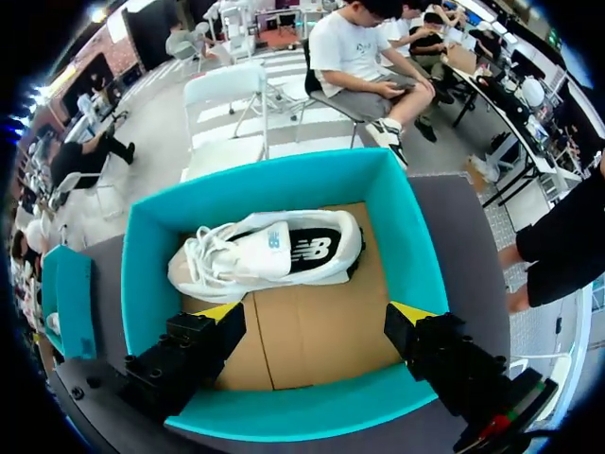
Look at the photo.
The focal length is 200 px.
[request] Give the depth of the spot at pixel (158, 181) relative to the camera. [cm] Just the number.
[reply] 130.4
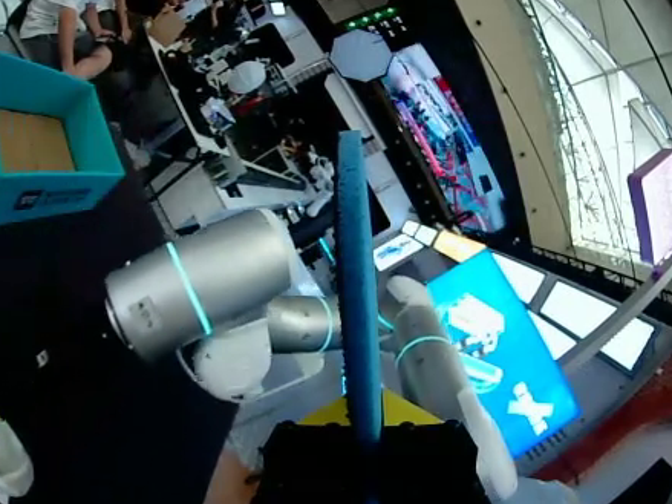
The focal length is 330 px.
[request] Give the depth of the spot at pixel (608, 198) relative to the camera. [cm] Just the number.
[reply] 392.7
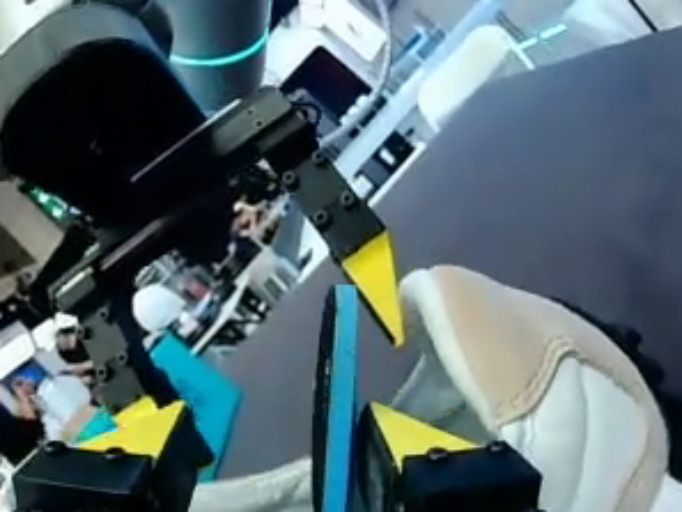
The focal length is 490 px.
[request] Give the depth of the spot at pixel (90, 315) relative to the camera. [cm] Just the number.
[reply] 18.4
